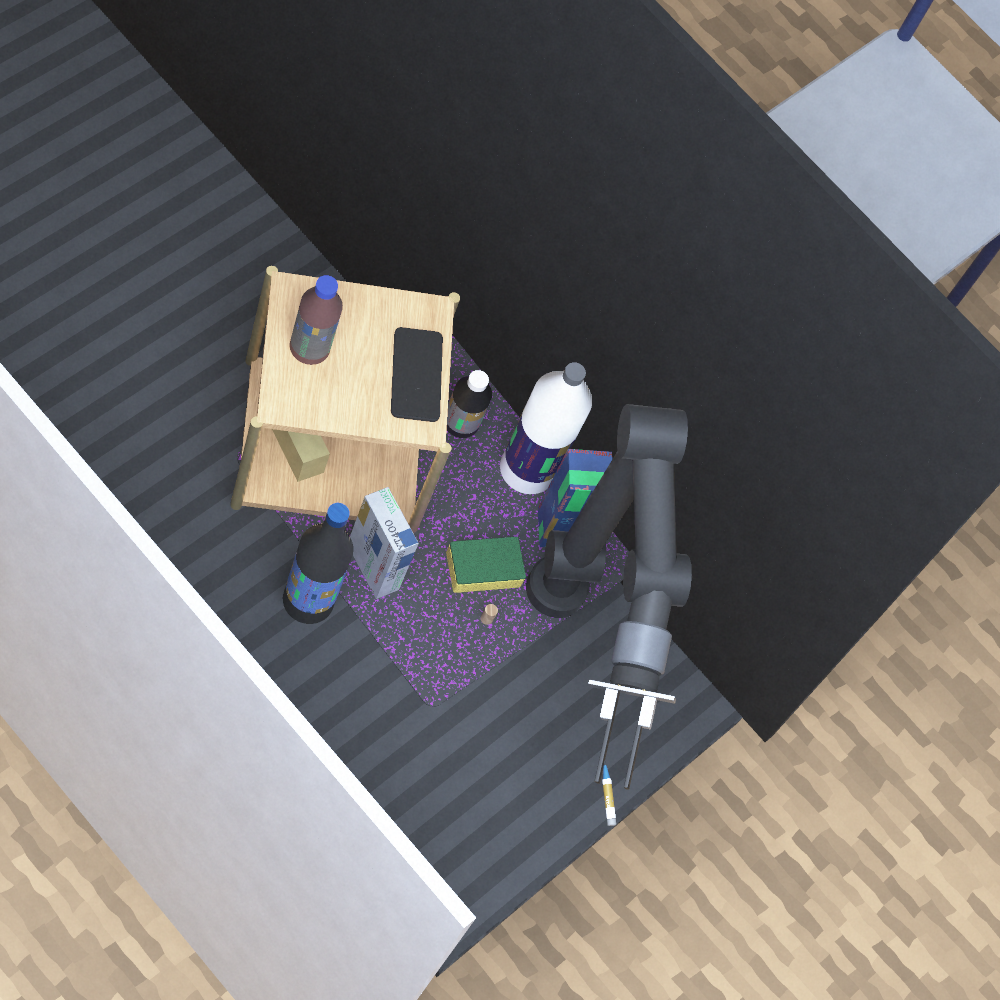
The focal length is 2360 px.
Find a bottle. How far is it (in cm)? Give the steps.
Position in the image: (319, 568)
Opposite edges: (296, 554), (346, 571)
Size in pixels = √((346 − 296)² + (571 − 554)²) = 53 px
Actual size ≈ 7.2 cm
Distance = focal length × actual size / size in pixels = 2360 × 7.2 / 53 = 320.6 cm
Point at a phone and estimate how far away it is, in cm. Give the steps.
Position in the image: (416, 374)
Opposite edges: (392, 373), (441, 375)
Size in pixels = √((441 − 392)² + (375 − 373)²) = 49 px
Actual size ≈ 7.0 cm
Distance = focal length × actual size / size in pixels = 2360 × 7.0 / 49 = 337.1 cm
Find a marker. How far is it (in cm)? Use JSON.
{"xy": [608, 797], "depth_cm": 306.5}
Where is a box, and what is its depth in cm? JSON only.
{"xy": [382, 542], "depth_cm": 335.0}
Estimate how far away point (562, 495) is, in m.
3.428
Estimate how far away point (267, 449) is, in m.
3.519
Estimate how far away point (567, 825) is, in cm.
337.7
